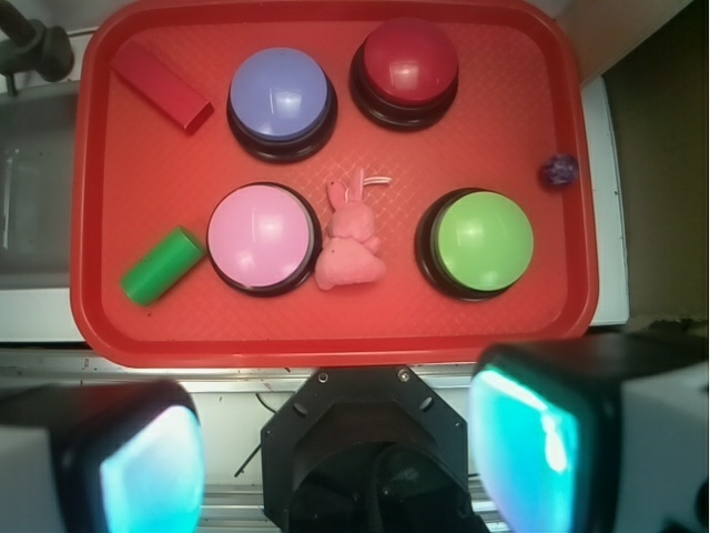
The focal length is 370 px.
[request] What depth would a depth sensor at the camera report for the block at pixel x=162, y=265? A rough figure will do.
[reply] Roughly 26 cm
[request] Can you tell how far the pink button at pixel x=264, y=235 is from the camera? A rough figure will do.
[reply] Roughly 25 cm
[request] Checking: how far is point x=293, y=137 from my camera right now? A rough figure will do.
[reply] Roughly 26 cm
